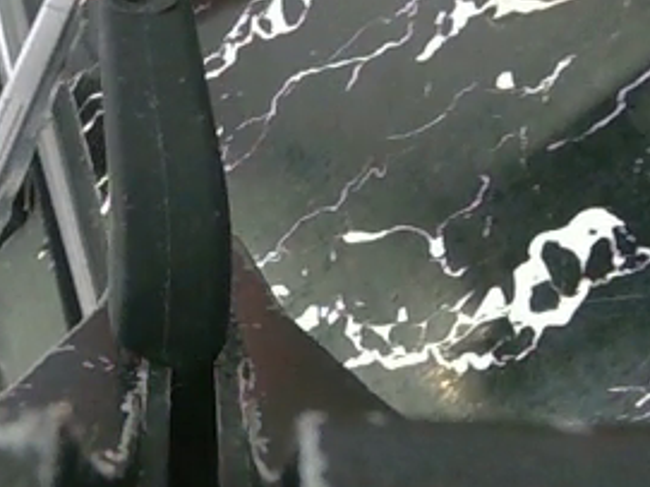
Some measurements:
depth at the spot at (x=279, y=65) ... 0.374 m
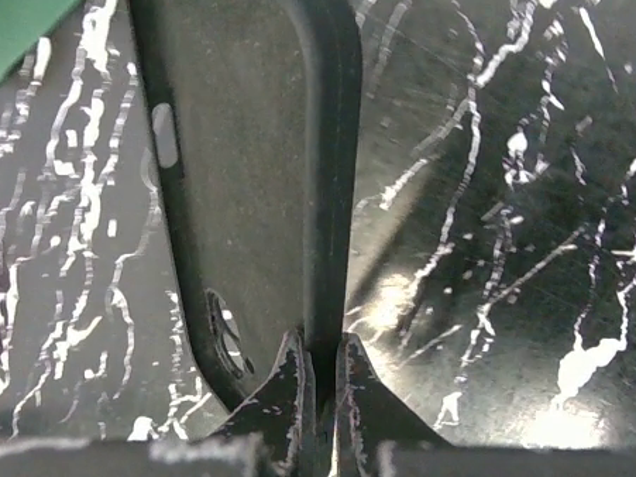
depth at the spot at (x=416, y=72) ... 0.230 m
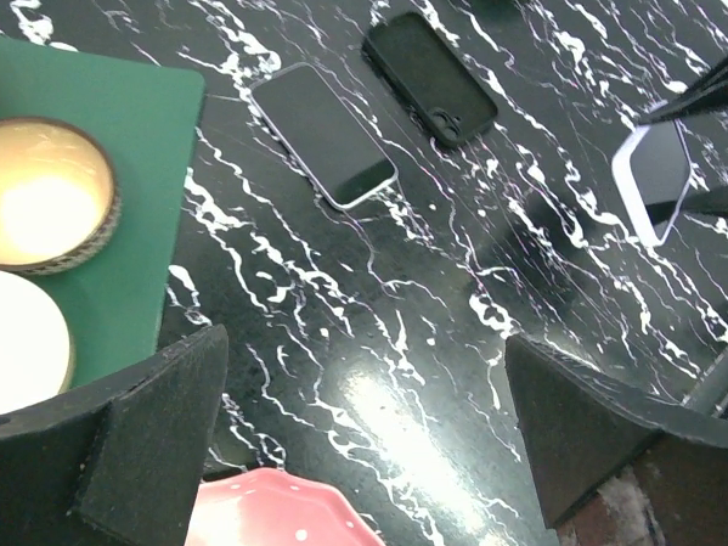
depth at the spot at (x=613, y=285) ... 0.453 m
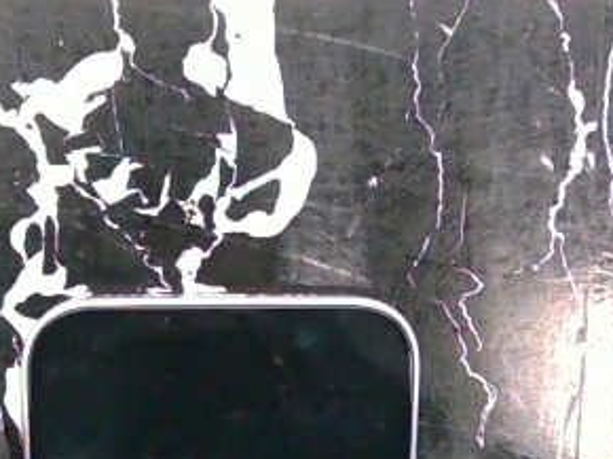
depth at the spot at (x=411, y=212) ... 0.156 m
